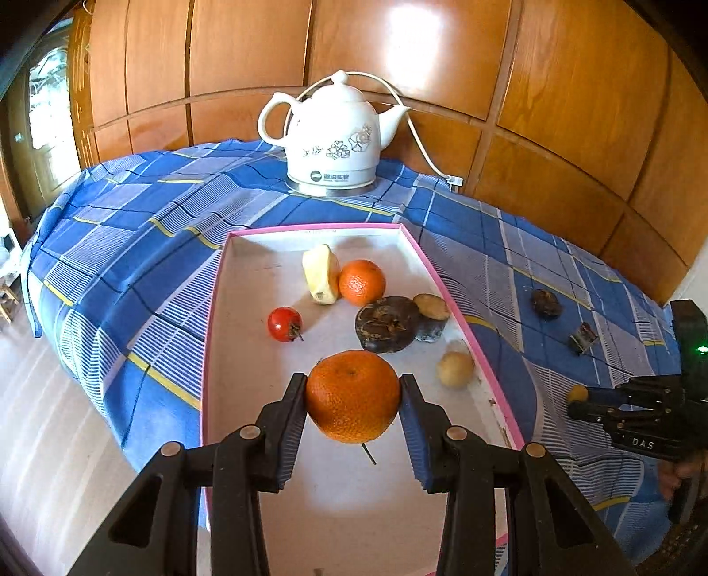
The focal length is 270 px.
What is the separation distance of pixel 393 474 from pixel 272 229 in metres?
0.240

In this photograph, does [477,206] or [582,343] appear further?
[477,206]

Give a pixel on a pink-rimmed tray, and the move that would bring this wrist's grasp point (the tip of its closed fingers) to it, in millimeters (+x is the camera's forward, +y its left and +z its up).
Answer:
(312,227), offset (139, 40, 119)

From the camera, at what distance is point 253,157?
491 millimetres

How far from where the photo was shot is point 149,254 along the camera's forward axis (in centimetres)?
26.2

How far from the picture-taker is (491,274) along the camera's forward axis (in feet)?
1.012

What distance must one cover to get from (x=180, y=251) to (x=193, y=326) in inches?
4.16

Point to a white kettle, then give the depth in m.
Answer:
(333, 135), 0.319 m

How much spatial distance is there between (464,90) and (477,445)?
1.837 ft

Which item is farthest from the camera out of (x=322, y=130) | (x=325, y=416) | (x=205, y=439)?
(x=322, y=130)

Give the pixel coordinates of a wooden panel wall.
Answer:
(553, 89)

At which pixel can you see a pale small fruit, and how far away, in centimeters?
(455, 369), 18.0 centimeters

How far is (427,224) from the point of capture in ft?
1.167

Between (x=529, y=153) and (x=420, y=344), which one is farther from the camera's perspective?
(x=529, y=153)

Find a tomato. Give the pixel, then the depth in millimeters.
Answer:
[284,324], 190 millimeters

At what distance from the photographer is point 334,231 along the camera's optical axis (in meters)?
0.278

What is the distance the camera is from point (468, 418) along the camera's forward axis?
176 mm

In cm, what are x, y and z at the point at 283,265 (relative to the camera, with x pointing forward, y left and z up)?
(26.2, 6.7, 4.3)

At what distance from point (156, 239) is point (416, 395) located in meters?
0.350

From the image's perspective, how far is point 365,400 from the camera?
100 mm

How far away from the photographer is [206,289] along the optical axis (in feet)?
0.769

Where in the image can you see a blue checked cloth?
(133, 231)

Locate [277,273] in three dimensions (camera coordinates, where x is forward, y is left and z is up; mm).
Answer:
(254, 71, 34)
